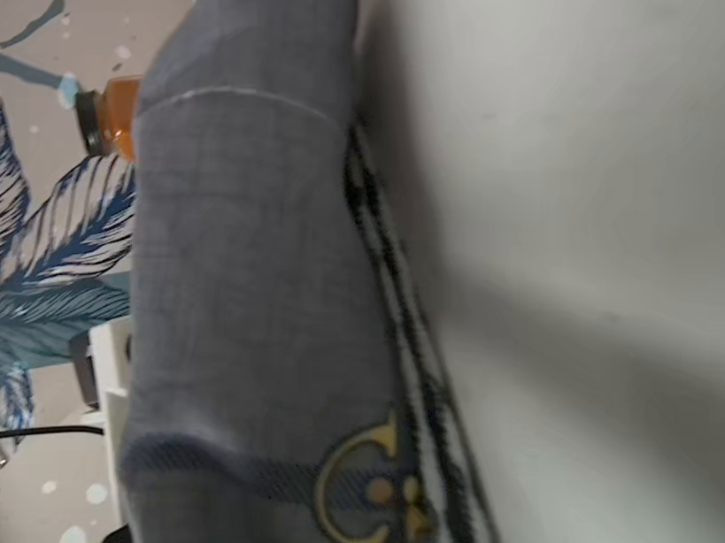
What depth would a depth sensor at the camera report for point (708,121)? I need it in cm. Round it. 5 cm.
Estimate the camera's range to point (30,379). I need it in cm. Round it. 59 cm.
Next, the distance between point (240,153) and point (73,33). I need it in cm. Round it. 54 cm.
